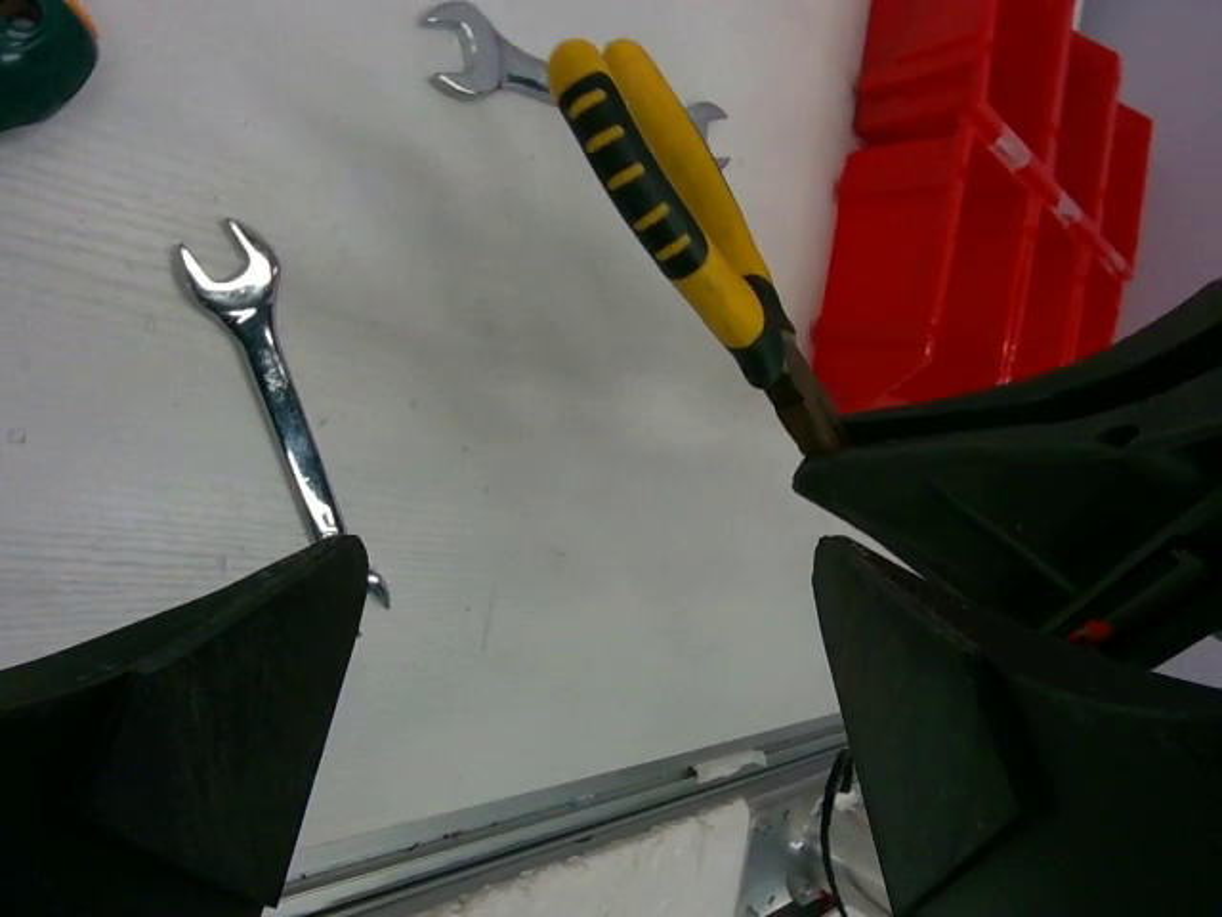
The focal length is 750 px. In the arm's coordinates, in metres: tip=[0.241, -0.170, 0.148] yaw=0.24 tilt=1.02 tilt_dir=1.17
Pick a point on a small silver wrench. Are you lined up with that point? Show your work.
Small silver wrench: at (239, 300)
Going straight down, the gripper lands at: (298, 478)
Offset right in the image ≈ -0.016 m
Offset up in the image ≈ 0.058 m
Image right, in the arm's axes = (cos(yaw), sin(yaw)) = (cos(0.24), sin(0.24)) = (0.971, 0.238)
Image up, in the arm's axes = (-sin(yaw), cos(yaw)) = (-0.238, 0.971)
Move = offset right × image right + offset up × image up = -0.016 × (0.971, 0.238) + 0.058 × (-0.238, 0.971) = (-0.029, 0.053) m
Goal = tip + move = (0.241, -0.170) + (-0.029, 0.053) = (0.212, -0.117) m
Length of the move = √((-0.029)² + 0.053²) = 0.060 m
Lined up (within 0.02 m)? 0.060 ≥ 0.02, so no
